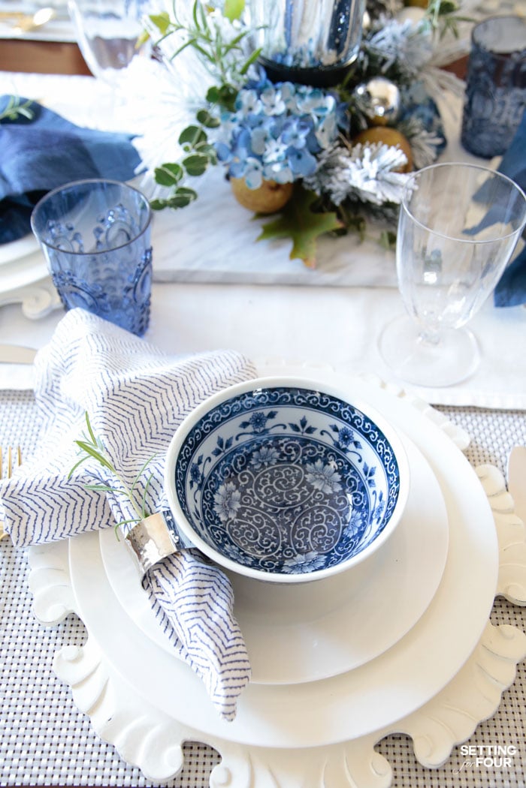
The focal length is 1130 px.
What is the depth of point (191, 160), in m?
0.94
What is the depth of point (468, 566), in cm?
69.4
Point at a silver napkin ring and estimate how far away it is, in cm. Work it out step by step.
Position in the image: (155, 539)
Edges: (134, 556), (174, 522)
Apparent size = sqrt((174 - 134)^2 + (556 - 522)^2) = 52 px
Physical size: about 3.0 cm
Depth = focal length * physical size / apparent size = 1130 * 3.0 / 52 = 65.2 cm
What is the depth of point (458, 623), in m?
0.67
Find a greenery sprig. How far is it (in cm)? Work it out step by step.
Position in the image: (104, 460)
Edges: (82, 437), (146, 515)
Apparent size = sqrt((146 - 82)^2 + (515 - 437)^2) = 101 px
Physical size: about 6.2 cm
Depth = focal length * physical size / apparent size = 1130 * 6.2 / 101 = 69.4 cm
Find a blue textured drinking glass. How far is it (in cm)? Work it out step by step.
Position in the image: (98, 248)
Edges: (72, 184), (138, 335)
Apparent size = sqrt((138 - 72)^2 + (335 - 184)^2) = 165 px
Physical size: about 12.7 cm
Depth = focal length * physical size / apparent size = 1130 * 12.7 / 165 = 87.0 cm
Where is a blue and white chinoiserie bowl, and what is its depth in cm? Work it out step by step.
Position in the image: (285, 479)
Edges: (167, 472), (409, 486)
Apparent size = sqrt((409 - 167)^2 + (486 - 472)^2) = 242 px
Physical size: about 15.1 cm
Depth = focal length * physical size / apparent size = 1130 * 15.1 / 242 = 70.5 cm
